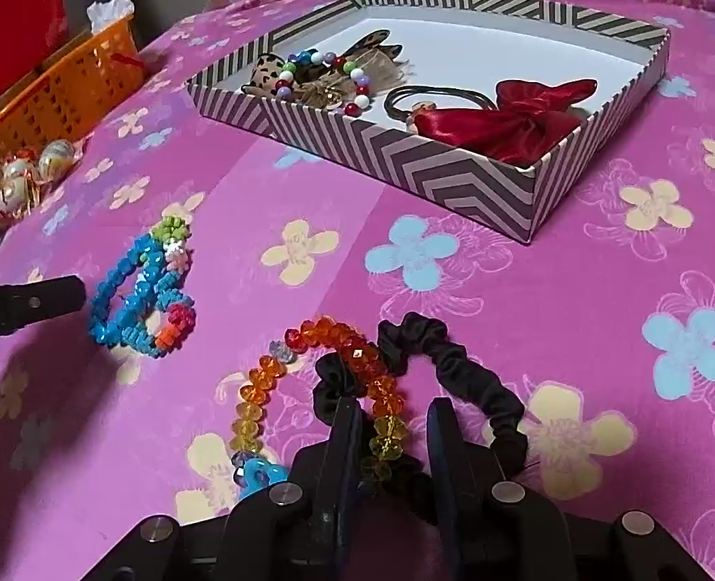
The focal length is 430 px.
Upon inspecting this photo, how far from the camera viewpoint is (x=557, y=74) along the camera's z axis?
0.794 ft

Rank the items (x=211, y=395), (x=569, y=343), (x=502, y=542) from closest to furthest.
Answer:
1. (x=502, y=542)
2. (x=569, y=343)
3. (x=211, y=395)

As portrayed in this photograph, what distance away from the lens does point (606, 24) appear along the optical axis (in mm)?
232

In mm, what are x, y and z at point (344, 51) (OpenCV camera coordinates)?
(-16, -225, 357)

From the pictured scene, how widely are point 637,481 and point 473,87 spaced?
24.5cm

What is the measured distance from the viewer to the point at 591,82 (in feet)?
0.59

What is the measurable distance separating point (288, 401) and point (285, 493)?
2.86 inches

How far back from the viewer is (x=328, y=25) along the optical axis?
386 millimetres

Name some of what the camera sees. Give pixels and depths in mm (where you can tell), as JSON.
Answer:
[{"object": "orange beaded bracelet", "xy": [312, 339]}, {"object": "red bow", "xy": [513, 114], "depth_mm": 185}, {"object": "striped box", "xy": [403, 159], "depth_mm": 179}, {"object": "multicoloured bead bracelet", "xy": [327, 80]}, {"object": "black scrunchie", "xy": [472, 373], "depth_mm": 123}]

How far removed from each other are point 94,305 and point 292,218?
0.12m

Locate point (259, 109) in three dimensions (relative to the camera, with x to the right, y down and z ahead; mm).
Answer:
(-63, -114, 247)

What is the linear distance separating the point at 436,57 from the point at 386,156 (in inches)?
6.73

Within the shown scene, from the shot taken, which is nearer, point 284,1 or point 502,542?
point 502,542

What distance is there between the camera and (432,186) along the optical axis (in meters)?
0.18

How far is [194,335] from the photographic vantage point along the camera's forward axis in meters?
0.18

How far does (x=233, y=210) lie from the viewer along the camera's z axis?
233 millimetres

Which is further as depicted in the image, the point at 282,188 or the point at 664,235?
the point at 282,188

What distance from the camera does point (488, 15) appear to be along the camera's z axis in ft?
1.00
